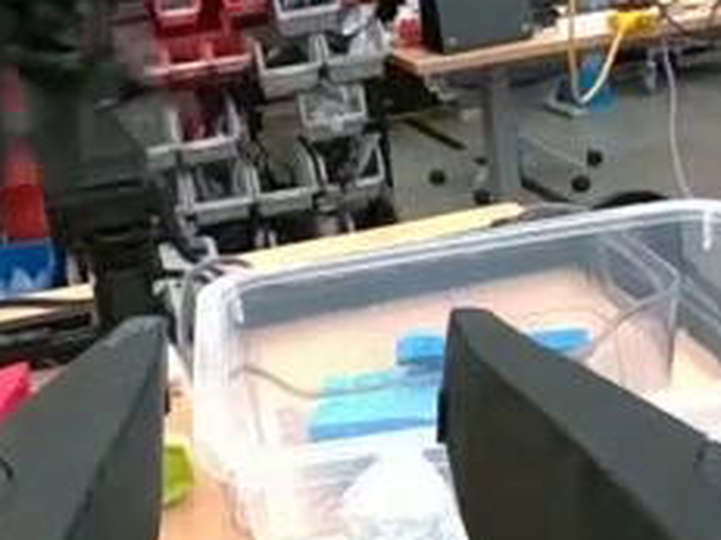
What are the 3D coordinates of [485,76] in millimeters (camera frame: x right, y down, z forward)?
(304, -492, 2593)

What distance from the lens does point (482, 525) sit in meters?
0.098

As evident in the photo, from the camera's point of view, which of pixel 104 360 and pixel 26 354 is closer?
pixel 104 360

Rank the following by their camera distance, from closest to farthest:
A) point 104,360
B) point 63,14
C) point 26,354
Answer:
point 104,360 < point 63,14 < point 26,354

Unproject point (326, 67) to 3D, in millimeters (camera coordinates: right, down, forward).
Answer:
(-86, -478, 2359)

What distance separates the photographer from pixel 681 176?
3.632 meters

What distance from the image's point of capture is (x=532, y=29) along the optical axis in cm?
251.8

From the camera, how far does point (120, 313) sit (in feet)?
2.544

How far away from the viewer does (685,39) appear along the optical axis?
2.469 metres

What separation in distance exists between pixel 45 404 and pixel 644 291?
47.8cm

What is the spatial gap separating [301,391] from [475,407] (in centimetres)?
40.8

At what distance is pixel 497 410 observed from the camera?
9.3 cm

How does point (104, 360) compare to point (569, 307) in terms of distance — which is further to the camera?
point (569, 307)

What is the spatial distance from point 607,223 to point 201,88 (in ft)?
6.752

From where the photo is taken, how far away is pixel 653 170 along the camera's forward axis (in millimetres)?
3738

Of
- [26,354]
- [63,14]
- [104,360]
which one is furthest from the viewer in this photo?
[26,354]

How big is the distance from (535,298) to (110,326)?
1.253 feet

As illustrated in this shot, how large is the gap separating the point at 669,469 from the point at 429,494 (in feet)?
0.610

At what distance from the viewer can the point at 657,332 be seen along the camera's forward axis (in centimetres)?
53.5

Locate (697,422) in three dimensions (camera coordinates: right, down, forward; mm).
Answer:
(98, 44, 325)

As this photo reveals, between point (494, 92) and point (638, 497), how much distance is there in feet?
8.878

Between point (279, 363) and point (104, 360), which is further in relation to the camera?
point (279, 363)

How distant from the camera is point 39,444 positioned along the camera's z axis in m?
0.072
